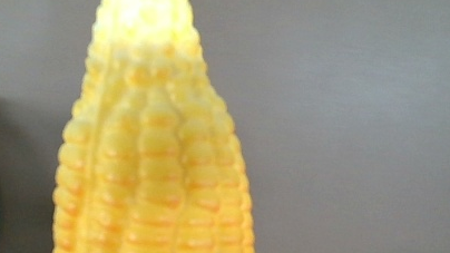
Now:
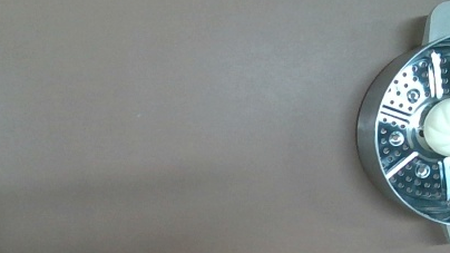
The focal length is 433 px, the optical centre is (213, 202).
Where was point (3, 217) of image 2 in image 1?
hidden
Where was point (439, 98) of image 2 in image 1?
out of view
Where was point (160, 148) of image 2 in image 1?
[361, 177]
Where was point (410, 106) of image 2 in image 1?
out of view
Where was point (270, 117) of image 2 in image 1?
out of view
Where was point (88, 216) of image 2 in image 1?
hidden
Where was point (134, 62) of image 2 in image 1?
[358, 48]
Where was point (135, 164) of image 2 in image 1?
[319, 191]
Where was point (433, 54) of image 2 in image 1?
out of view
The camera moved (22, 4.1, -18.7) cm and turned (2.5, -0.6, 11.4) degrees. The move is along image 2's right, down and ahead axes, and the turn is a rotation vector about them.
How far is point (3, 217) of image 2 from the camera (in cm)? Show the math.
Match in image 1: hidden, so can't triangulate
Estimated depth ≈ 63.9 cm
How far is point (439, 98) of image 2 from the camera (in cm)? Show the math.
Match in image 1: out of view, so can't triangulate
Estimated depth ≈ 57.9 cm
